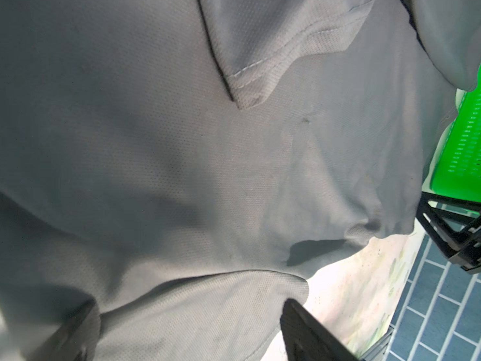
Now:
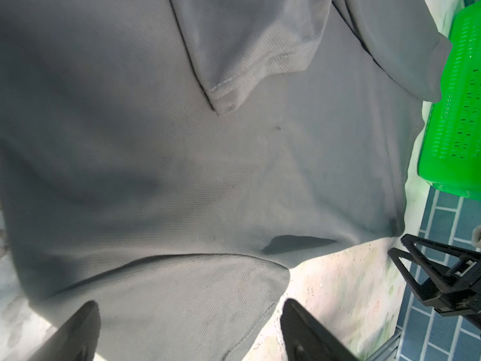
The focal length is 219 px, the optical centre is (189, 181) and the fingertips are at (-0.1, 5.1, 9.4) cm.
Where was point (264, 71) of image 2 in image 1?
[298, 50]
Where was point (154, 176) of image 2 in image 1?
[161, 188]
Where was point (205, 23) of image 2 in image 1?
out of view
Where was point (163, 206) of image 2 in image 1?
[173, 223]
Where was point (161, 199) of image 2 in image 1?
[170, 215]
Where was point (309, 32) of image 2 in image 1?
out of view
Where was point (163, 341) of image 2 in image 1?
out of view
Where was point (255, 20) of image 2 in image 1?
out of view
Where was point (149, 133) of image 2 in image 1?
[153, 132]
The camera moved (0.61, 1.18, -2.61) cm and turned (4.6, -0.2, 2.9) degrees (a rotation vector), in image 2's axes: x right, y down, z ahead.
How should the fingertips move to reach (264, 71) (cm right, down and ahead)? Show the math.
Match in image 1: (298, 50)
Lens distortion: small
Without the rotation = (298, 50) rotated by (-4.6, 0.2, -2.9) degrees = (288, 68)
Parallax in x = 288 − 264 = 24 px
Pixels from centre = 288 − 189 = 99 px
Depth = (focal length × move right − pixels from centre × move ahead) ÷ parallax = (219 × 0.61 − 99 × (-2.61)) ÷ 24 = (133.59 − (-258.39)) ÷ 24 = 391.98 ÷ 24 = 16.3 cm
Right of the camera ≈ 5.6 cm
Down from the camera ≈ -7.7 cm
Offset = (right, down, depth) − fingertips = (5.6, -7.7, 16.3) − (-0.1, 5.1, 9.4) = (5.7, -12.8, 6.9) cm
Between the fingers? no
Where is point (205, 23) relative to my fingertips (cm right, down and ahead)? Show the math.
Match in image 1: out of view, so can't triangulate
Estimated depth ≈ 12.7 cm
Right of the camera ≈ 0.9 cm
Down from the camera ≈ -8.6 cm
Offset = (right, down, depth) − fingertips = (0.9, -8.6, 12.7) − (-0.1, 5.1, 9.4) = (1.0, -13.7, 3.3) cm
Between the fingers? no
